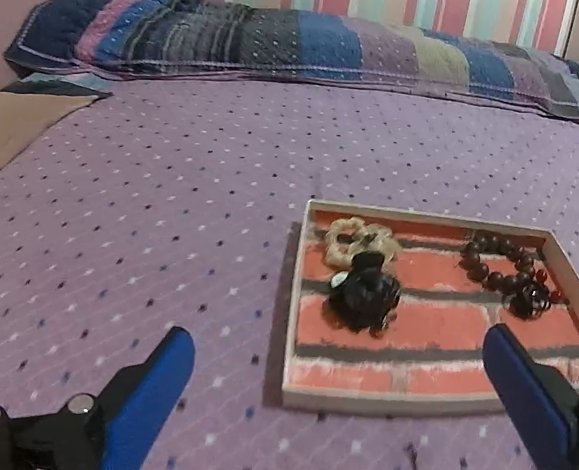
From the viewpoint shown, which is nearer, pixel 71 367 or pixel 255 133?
pixel 71 367

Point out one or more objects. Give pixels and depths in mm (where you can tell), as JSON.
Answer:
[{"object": "shallow white tray", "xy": [578, 291], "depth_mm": 335}, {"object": "brown bead bracelet", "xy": [506, 271]}, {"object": "long patchwork pillow", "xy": [311, 48], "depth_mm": 902}, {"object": "cream scrunchie", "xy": [356, 238], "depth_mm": 403}, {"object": "black hair tie", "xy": [363, 292]}]

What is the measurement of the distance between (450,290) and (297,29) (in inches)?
34.38

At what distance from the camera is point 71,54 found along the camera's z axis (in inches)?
35.29

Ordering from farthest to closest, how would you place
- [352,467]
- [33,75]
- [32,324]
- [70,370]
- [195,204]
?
[33,75] > [195,204] > [32,324] > [70,370] > [352,467]

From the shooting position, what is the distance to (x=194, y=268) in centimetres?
38.4

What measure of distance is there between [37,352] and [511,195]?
0.683 meters

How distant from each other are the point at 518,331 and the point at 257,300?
0.889 ft

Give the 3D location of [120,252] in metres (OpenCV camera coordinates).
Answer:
(-0.193, 0.021, 0.390)

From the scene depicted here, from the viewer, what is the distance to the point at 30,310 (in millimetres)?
309

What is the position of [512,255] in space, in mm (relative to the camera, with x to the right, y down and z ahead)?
(281, 29, 408)

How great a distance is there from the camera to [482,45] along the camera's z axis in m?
1.083

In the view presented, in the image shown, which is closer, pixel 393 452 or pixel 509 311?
pixel 393 452

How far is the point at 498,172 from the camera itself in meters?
0.593

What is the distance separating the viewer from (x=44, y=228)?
1.341 feet

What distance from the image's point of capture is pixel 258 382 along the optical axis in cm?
28.5

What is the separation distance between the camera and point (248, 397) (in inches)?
10.70

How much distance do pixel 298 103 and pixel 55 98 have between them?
0.600m
